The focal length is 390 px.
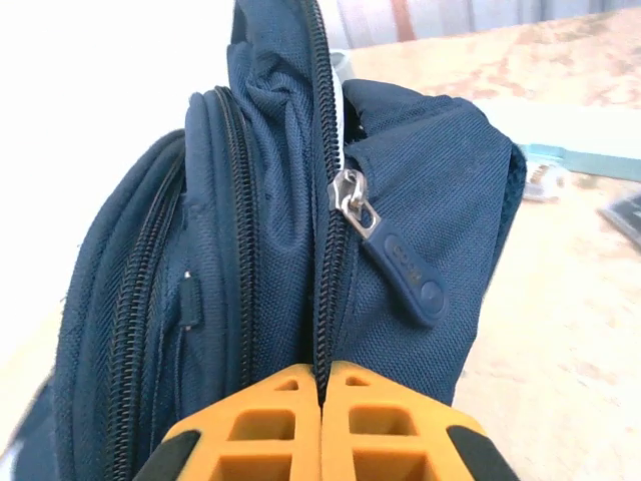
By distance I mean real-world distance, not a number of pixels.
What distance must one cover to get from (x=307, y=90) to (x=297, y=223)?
0.123 ft

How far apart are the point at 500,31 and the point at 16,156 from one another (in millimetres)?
693

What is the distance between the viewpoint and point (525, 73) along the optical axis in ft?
1.580

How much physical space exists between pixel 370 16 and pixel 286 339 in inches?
30.67

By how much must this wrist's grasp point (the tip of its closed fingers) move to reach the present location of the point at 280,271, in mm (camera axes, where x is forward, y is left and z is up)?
(4, 11, 27)

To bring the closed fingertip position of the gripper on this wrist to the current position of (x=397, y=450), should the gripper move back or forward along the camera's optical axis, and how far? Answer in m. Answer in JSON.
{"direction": "back", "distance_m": 0.034}

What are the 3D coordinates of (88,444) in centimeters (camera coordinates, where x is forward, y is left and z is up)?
(9.8, 5.7, -5.1)

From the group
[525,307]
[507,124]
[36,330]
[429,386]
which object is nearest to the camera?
[429,386]

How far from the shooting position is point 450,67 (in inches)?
21.73

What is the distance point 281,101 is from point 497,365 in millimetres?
248

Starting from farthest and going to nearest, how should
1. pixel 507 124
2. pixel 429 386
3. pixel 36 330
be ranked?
pixel 36 330 → pixel 507 124 → pixel 429 386

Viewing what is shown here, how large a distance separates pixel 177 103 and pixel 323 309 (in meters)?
0.717

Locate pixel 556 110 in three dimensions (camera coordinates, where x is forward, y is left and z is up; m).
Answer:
(0.379, -0.233, 0.126)

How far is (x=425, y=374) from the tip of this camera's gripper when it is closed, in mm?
25

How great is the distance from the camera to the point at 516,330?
0.284 metres

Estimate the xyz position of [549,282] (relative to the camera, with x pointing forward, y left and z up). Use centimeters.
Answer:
(30.0, -17.9, -3.2)

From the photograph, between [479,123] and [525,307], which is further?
[525,307]

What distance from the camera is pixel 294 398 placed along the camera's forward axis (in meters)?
0.074

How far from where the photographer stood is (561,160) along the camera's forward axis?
0.355 metres

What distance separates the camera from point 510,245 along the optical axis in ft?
1.091

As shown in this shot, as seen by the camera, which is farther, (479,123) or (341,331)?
(479,123)

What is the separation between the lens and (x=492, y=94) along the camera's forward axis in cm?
47.8

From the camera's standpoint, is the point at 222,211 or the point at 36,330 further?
the point at 36,330

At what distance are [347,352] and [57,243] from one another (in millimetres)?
613

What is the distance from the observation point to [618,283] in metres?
0.282

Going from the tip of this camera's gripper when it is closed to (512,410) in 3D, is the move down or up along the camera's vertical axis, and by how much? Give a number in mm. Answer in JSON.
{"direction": "down", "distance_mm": 76}

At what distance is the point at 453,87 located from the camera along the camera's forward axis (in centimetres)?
51.7
